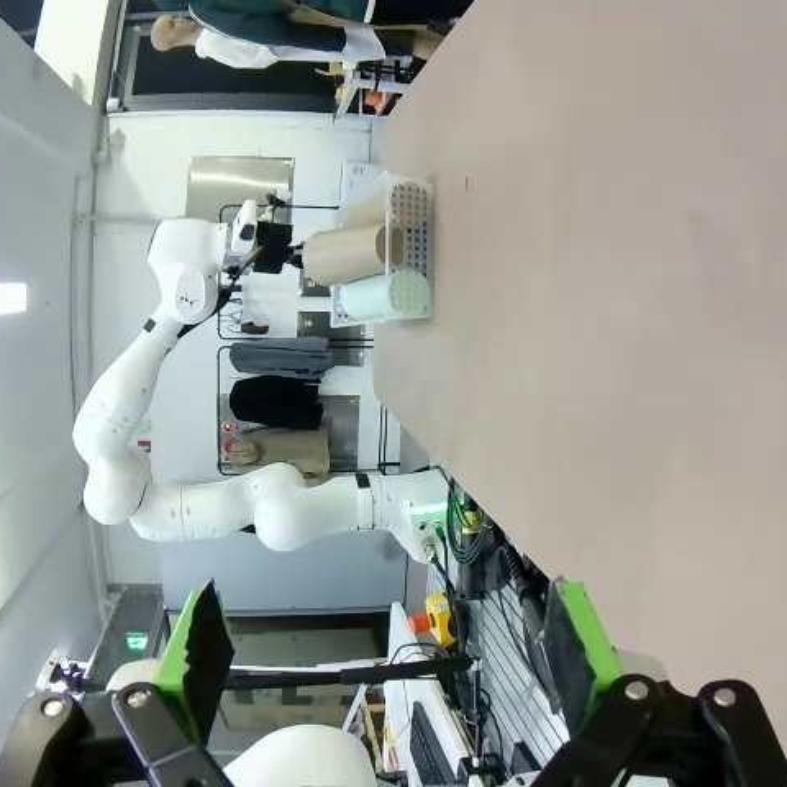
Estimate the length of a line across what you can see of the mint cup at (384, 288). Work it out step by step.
Physical size ≈ 6.1 cm
Edge pixels: (384, 273), (386, 318)
Size in pixels = √((386 − 384)² + (318 − 273)²) = 45 px
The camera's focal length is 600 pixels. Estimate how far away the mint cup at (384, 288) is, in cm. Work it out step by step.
Distance from the camera = focal length × physical size / size in pixels = 600 × 6.1 / 45 = 81.3 cm
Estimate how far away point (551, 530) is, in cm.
46.7
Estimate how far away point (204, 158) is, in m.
3.80
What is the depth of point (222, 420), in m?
4.20
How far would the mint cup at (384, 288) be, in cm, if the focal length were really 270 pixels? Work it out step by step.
Distance from the camera = focal length × physical size / size in pixels = 270 × 6.1 / 45 = 36.6 cm
